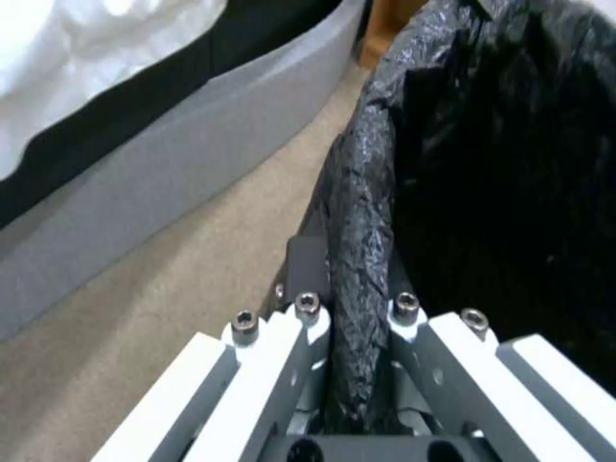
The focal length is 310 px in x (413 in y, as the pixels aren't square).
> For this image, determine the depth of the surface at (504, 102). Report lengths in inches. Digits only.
7
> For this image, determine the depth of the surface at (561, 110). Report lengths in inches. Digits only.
6
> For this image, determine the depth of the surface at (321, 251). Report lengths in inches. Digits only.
4
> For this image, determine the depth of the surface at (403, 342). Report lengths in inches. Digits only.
4
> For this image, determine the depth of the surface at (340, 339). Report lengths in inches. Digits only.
4
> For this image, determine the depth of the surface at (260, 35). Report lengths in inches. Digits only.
24
